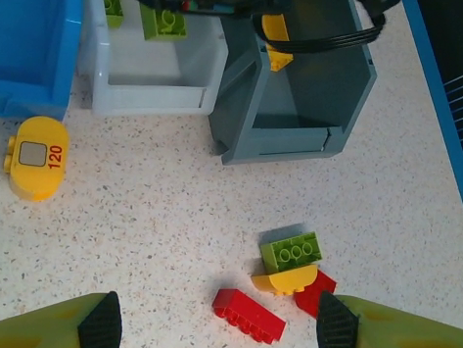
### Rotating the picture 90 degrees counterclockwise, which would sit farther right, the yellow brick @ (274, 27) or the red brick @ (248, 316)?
the red brick

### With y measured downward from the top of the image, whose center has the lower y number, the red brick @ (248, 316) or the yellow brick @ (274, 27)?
the yellow brick

